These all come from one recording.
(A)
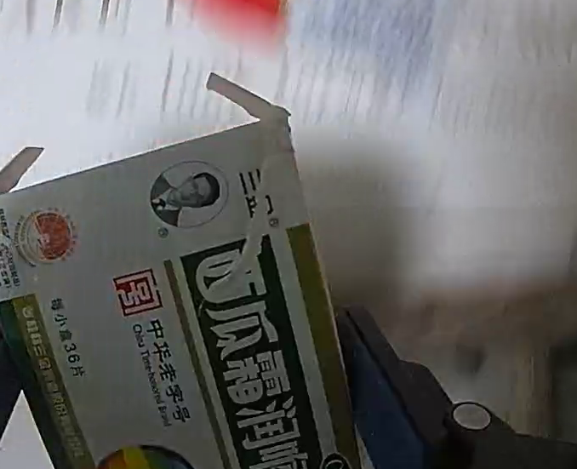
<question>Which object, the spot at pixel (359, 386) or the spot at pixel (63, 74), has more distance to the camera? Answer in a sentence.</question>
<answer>The spot at pixel (63, 74) lies farther out.</answer>
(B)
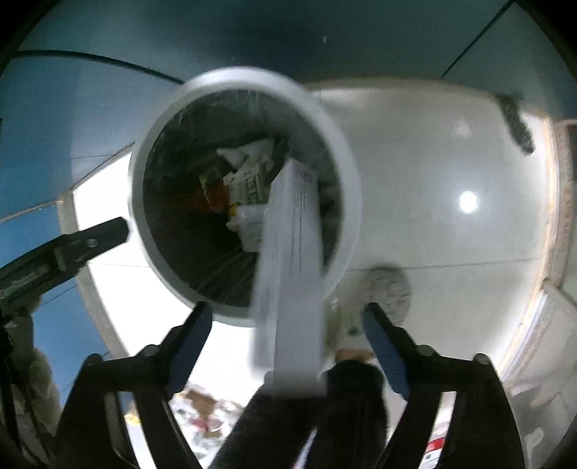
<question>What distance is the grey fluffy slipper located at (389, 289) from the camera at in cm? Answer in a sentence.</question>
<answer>I'd estimate 41.2 cm.</answer>
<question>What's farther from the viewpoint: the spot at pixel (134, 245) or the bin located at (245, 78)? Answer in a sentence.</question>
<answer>The spot at pixel (134, 245) is the farther one.</answer>
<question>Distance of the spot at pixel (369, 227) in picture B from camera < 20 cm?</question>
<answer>no</answer>
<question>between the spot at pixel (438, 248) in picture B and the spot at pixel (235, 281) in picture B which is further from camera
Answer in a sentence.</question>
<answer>I think the spot at pixel (438, 248) in picture B.</answer>
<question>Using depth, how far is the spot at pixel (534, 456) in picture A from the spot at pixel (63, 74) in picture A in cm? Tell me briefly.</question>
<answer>Around 29.8 cm.</answer>
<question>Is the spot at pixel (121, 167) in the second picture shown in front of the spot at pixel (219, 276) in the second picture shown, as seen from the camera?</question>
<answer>no</answer>
